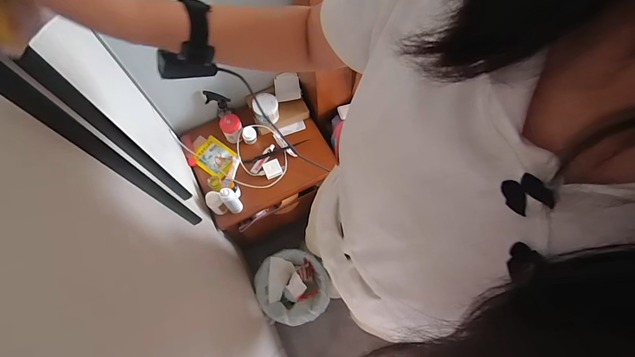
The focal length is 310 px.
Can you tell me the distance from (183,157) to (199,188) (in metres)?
0.127

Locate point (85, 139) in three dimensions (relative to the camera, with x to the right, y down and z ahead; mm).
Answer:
(-289, -48, 386)

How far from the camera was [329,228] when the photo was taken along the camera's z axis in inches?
18.58

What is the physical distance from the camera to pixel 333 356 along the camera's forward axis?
53.29 inches

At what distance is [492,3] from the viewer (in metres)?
0.156

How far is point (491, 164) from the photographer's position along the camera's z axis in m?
0.177

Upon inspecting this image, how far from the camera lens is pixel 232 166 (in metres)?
1.078

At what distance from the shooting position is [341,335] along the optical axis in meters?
1.453

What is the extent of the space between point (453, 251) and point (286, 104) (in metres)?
0.949

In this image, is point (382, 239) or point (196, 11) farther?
point (196, 11)

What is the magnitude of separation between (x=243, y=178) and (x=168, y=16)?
2.496 ft

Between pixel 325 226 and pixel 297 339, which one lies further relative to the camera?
pixel 297 339

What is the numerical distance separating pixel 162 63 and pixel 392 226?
0.333m

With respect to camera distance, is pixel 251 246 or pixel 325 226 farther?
pixel 251 246

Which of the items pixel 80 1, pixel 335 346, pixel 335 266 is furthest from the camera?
pixel 335 346

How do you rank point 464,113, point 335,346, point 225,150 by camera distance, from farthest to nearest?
1. point 335,346
2. point 225,150
3. point 464,113

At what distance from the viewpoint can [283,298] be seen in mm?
1213

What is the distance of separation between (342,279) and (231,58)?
34.4 cm

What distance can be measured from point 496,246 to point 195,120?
3.567ft

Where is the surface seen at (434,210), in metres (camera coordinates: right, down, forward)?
(0.083, 0.023, 0.221)

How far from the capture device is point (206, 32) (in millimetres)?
344

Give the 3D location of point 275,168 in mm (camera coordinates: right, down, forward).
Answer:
(-144, -33, 1058)

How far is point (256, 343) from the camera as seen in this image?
0.827 m
